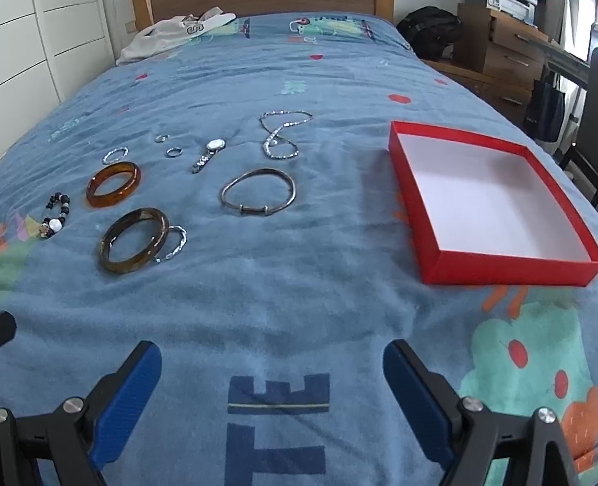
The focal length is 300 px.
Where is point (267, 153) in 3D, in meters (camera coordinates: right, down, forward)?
(-0.034, -0.102, 0.324)

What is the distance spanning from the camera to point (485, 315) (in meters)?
0.19

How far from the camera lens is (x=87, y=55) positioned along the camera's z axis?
46.72 inches

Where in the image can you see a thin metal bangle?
[258,191]

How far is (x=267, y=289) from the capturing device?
8.10 inches

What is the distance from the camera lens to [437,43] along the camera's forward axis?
1224 millimetres

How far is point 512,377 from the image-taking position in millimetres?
152

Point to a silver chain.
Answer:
(282, 133)

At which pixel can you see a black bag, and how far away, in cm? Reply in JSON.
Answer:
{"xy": [428, 33], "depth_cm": 120.0}

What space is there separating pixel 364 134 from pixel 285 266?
9.41 inches

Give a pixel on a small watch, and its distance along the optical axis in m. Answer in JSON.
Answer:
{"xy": [211, 150], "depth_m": 0.344}

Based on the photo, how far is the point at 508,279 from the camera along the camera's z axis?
19.5 cm

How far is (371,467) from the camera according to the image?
0.13 meters

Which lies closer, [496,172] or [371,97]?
[496,172]

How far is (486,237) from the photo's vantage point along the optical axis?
0.789 feet

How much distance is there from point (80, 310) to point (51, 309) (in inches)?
1.45

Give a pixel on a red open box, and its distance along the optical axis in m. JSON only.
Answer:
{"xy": [489, 204], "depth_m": 0.275}

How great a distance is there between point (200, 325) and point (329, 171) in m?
0.20

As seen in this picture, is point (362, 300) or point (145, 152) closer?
point (362, 300)

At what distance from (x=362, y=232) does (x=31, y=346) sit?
0.30 metres

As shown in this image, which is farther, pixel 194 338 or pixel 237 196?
pixel 237 196

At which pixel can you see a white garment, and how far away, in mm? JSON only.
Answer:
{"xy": [174, 33], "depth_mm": 1080}

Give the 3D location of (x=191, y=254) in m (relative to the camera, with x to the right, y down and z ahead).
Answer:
(-0.087, 0.009, 0.229)
